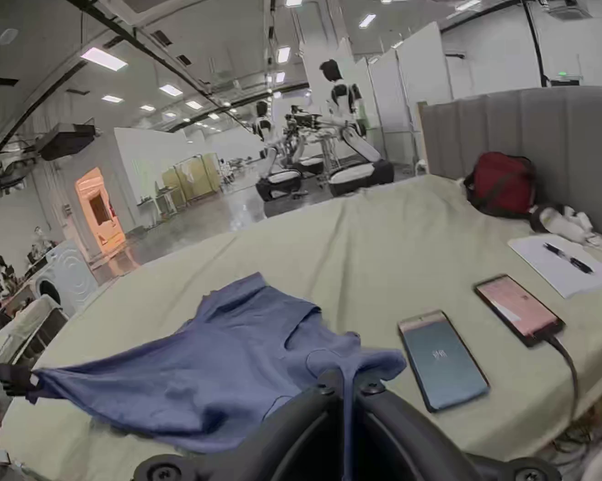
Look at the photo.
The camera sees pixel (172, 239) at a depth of 460.6 cm.
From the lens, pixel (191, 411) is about 30.2 cm away.
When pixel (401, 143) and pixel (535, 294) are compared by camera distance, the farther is pixel (401, 143).
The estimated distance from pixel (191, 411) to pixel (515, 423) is 41.5 cm.
